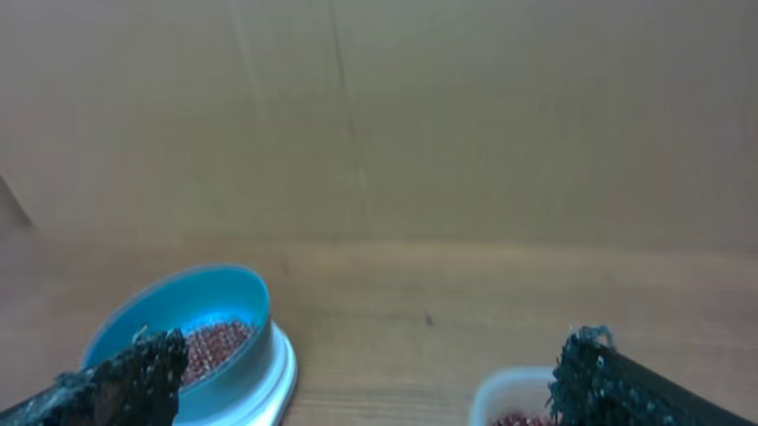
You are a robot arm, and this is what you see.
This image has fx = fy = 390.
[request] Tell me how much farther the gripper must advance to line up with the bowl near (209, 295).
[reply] 11.2 inches
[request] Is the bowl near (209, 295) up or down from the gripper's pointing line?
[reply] down
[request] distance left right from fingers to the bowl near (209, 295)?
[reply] 7.5 inches left
